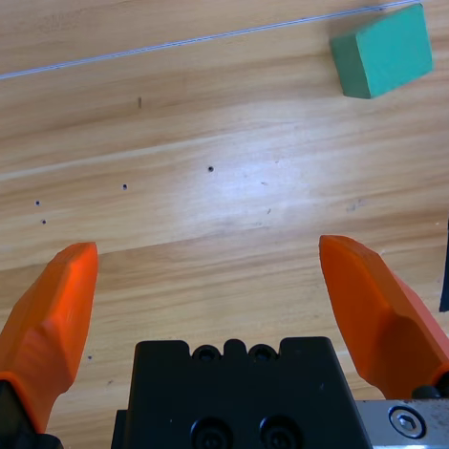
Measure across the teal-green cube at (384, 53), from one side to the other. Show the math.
Physical size ≈ 4.1 cm
Opposite edges: (371, 23), (399, 86)
Size in pixels = √((399 − 371)² + (86 − 23)²) = 69 px
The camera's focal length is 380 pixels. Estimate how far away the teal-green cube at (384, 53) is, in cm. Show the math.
Distance = focal length × physical size / size in pixels = 380 × 4.1 / 69 = 22.6 cm
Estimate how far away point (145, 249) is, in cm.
31.0
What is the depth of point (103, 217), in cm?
29.9
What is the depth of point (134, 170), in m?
0.286
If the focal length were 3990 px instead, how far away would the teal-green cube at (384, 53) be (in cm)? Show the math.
Distance = focal length × physical size / size in pixels = 3990 × 4.1 / 69 = 237.1 cm
